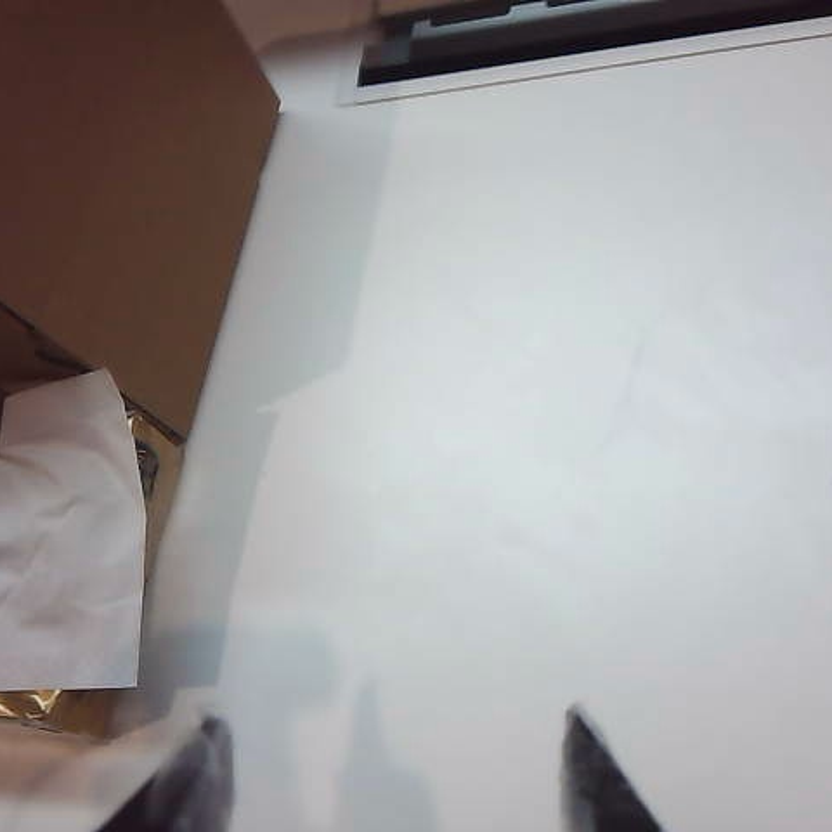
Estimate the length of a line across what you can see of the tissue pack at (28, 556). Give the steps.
True span ≈ 12.4 cm
Edges: (28, 389), (28, 689)
Span in the image = 689 − 389 = 300 px
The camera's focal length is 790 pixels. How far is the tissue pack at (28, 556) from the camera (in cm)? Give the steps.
Depth = focal length × true span / span in the image = 790 × 12.4 / 300 = 32.7 cm
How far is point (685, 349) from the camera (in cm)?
36.8
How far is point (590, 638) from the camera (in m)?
0.317
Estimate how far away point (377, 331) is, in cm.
41.1
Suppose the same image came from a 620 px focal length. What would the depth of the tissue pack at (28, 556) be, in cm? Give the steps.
Depth = focal length × true span / span in the image = 620 × 12.4 / 300 = 25.6 cm
